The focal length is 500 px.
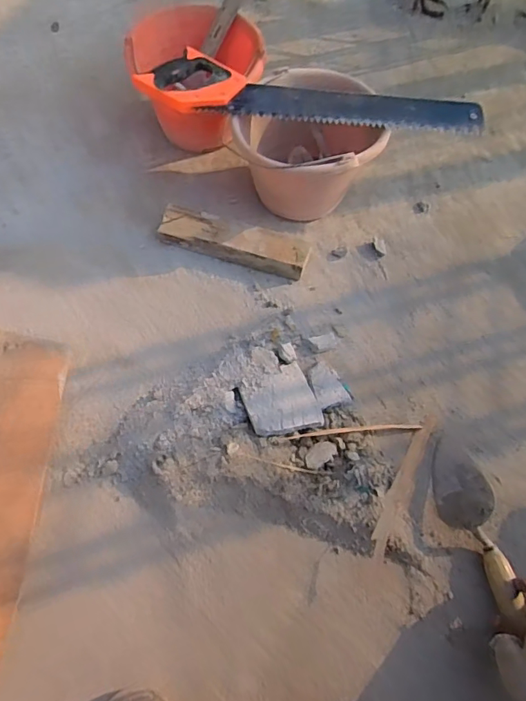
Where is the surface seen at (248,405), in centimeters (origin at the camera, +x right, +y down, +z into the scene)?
(-2.1, 8.1, 73.7)

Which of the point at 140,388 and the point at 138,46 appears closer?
the point at 140,388

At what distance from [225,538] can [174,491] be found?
0.10m

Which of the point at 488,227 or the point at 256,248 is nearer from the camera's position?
the point at 256,248

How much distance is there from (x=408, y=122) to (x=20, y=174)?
721 millimetres

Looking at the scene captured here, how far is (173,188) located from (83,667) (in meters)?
0.78

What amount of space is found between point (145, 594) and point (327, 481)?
0.28 m

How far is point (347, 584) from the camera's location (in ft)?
2.19

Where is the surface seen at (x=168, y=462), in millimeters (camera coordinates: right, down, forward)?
(-131, 156, 694)

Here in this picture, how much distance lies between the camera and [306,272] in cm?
88.5

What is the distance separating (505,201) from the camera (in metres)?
0.98

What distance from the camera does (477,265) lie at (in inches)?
35.71

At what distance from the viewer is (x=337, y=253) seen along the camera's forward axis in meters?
0.91

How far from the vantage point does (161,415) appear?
0.72 meters

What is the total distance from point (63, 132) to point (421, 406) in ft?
2.89

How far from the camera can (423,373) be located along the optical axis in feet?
2.66

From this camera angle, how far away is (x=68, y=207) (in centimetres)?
93.1

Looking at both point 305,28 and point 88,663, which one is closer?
point 88,663

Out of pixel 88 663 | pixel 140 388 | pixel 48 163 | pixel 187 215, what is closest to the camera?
pixel 88 663

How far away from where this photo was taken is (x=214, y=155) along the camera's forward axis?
1021 millimetres

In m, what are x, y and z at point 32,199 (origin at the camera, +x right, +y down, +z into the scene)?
(-0.432, -0.283, 0.935)

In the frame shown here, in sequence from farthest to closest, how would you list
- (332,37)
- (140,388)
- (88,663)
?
1. (332,37)
2. (140,388)
3. (88,663)
